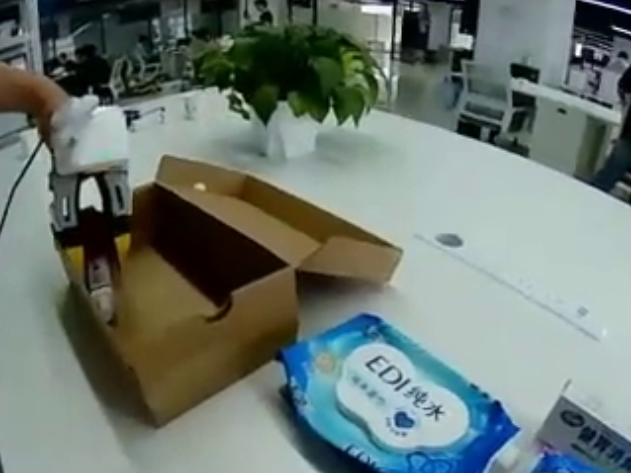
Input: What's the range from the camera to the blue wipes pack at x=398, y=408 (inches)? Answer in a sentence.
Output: It's 10.8 inches away.
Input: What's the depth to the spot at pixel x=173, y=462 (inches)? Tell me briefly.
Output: Maybe 10.6 inches.
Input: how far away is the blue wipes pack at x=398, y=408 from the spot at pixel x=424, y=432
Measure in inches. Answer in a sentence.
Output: That's roughly 1.0 inches.
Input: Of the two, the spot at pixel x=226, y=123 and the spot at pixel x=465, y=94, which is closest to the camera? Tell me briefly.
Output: the spot at pixel x=226, y=123
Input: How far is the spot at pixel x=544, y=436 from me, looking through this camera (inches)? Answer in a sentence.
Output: The spot at pixel x=544, y=436 sits about 10.5 inches away.
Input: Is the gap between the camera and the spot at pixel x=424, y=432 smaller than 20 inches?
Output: yep
